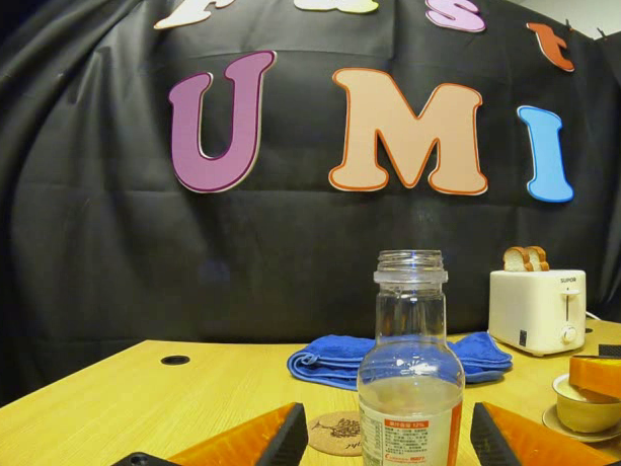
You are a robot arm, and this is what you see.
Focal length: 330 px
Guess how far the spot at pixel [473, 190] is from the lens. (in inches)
23.8 inches
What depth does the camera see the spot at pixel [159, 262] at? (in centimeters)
64.5 centimeters
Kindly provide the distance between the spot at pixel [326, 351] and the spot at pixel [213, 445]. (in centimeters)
38.9 centimeters
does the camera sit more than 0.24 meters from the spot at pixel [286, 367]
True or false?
True
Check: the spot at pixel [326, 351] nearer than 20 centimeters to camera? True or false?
False
